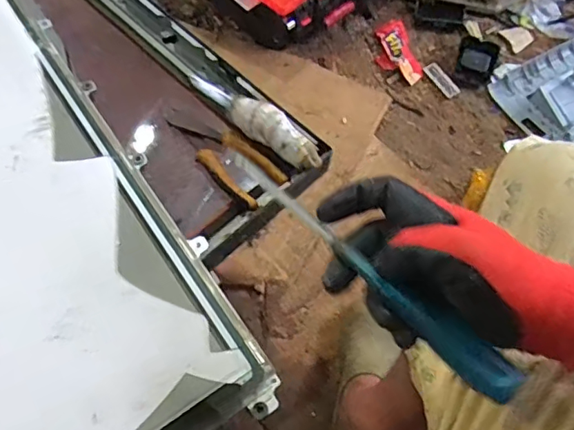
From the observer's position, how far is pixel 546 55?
41.39 inches

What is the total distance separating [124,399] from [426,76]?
877mm

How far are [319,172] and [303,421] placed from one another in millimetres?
394

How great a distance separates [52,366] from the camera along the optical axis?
0.414 meters

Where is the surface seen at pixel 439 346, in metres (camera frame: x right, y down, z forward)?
(0.096, 0.082, 0.321)

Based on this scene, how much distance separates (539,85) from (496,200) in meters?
0.716

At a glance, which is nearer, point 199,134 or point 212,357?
point 212,357

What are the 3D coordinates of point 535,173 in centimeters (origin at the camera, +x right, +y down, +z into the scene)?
(20.3, -3.3, 41.6)

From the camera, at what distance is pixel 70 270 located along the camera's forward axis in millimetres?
452

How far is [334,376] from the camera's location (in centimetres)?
79.5

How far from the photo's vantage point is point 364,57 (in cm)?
108.7

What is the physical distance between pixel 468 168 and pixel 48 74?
2.323 feet

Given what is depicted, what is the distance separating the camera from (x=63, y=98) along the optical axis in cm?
54.5

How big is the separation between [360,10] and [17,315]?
947mm

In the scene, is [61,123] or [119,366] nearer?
[119,366]

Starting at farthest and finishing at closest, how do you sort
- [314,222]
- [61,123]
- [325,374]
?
[325,374], [61,123], [314,222]

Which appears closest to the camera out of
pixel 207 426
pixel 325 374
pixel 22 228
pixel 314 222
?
pixel 314 222

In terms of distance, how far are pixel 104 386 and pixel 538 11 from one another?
3.738 ft

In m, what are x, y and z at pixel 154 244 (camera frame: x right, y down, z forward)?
(-0.116, 0.026, 0.463)

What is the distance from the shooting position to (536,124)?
0.998 m

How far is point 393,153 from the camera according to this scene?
3.123ft

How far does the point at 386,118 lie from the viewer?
0.995 m
